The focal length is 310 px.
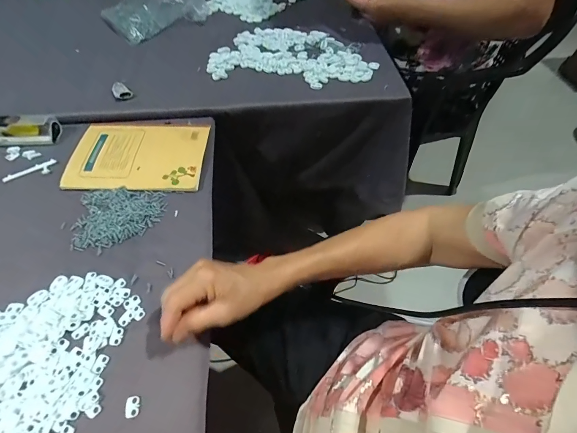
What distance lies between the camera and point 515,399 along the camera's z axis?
0.195m

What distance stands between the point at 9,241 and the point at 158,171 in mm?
218

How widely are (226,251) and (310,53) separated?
2.030 feet

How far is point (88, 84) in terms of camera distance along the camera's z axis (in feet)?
2.704

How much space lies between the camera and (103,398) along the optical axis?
1.040 feet

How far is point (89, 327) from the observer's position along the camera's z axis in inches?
14.04

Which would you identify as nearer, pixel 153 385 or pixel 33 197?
pixel 153 385

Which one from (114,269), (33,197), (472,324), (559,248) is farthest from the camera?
(33,197)

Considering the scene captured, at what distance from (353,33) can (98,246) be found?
70.9 cm

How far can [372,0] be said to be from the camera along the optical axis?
688 millimetres

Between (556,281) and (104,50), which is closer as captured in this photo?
(556,281)

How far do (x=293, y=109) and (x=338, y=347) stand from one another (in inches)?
16.45

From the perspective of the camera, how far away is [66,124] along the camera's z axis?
1.855 ft

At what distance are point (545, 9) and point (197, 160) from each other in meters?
0.813

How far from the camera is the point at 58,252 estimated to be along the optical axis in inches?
16.52

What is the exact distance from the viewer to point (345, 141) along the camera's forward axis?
0.672m

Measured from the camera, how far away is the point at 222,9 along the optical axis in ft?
2.781

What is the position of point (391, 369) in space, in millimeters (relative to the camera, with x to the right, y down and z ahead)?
(101, 150, 307)

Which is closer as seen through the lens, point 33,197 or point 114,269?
point 114,269

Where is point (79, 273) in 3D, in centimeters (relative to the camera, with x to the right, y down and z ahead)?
(-26.5, 7.3, 39.9)

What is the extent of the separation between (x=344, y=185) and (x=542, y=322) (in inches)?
24.69

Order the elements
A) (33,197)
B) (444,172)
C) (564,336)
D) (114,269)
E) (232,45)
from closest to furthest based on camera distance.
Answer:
(564,336), (114,269), (33,197), (232,45), (444,172)

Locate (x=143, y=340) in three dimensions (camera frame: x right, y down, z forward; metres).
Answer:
(-0.163, 0.139, 0.353)
